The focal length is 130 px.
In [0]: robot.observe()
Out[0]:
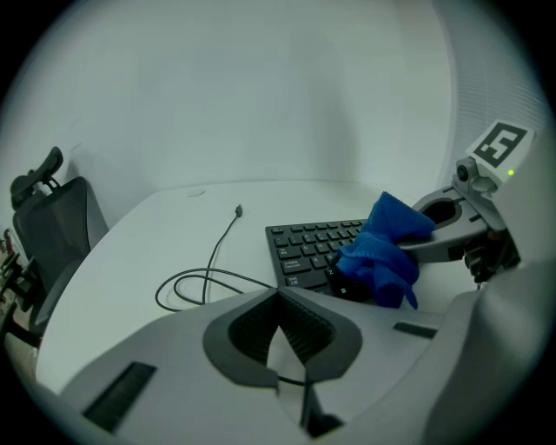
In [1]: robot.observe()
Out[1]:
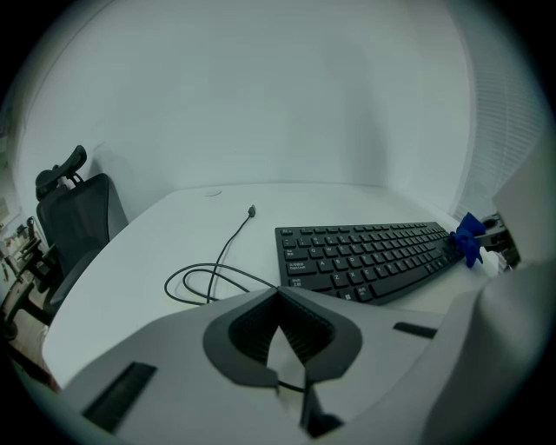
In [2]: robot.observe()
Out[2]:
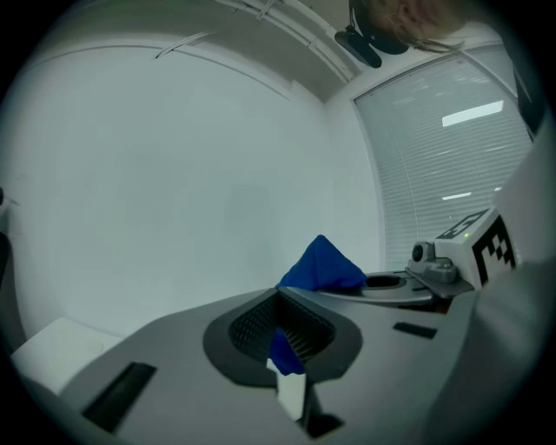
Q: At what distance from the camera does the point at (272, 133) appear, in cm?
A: 62.1
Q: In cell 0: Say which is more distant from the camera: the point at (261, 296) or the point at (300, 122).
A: point at (300, 122)
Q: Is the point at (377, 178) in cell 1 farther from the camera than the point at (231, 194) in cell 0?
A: yes
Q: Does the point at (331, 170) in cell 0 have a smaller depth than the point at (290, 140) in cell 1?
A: no
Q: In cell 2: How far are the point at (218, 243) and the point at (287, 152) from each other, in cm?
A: 56.8
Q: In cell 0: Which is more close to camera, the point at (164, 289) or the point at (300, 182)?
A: point at (164, 289)
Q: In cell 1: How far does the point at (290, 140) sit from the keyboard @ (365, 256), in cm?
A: 43.7
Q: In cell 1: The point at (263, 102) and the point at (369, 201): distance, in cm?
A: 48.4
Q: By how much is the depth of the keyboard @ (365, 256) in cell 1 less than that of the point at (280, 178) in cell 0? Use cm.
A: 32.4
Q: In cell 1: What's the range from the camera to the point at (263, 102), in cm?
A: 34.9
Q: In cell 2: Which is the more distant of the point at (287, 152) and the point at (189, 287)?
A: point at (287, 152)
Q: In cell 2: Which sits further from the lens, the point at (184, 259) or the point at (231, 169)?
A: point at (231, 169)
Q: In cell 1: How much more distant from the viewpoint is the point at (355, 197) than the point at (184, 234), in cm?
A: 15.7
